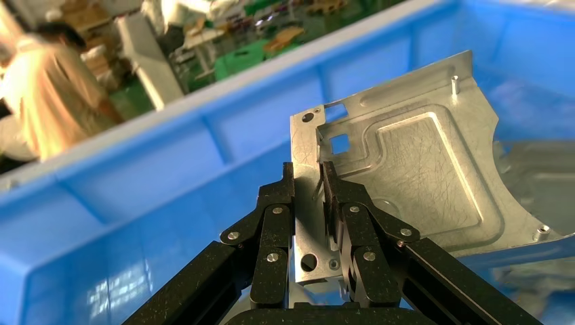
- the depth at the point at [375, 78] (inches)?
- 14.0 in
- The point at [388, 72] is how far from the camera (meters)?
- 0.357 m
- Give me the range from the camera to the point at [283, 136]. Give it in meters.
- 0.361 m
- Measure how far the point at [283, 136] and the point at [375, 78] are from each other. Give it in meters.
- 0.132 m
